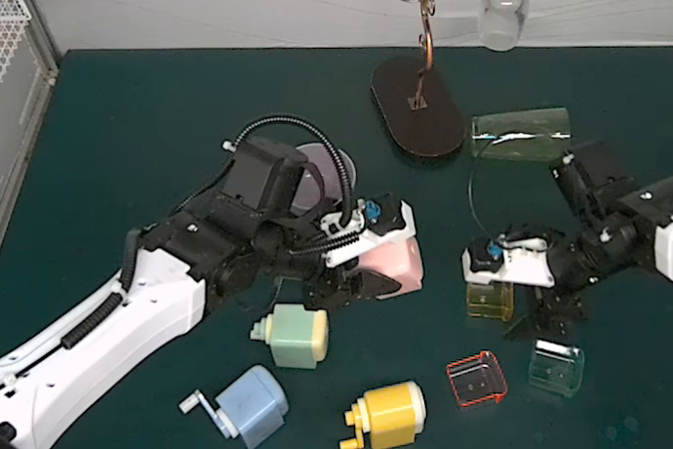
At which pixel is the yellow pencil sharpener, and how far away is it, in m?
(385, 416), 0.774 m
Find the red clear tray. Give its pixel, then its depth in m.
(478, 379), 0.879 m
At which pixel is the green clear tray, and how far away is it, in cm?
(553, 364), 91.7 cm
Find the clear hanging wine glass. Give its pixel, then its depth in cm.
(504, 9), 100.6 cm
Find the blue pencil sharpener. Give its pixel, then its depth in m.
(255, 406), 0.784 m
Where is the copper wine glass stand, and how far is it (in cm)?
(417, 98), 114.2 cm
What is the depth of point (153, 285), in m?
0.542
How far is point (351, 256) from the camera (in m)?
0.681
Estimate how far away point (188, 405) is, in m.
0.779
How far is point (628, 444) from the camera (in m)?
0.839
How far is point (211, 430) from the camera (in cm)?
79.0
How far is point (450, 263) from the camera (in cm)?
76.8
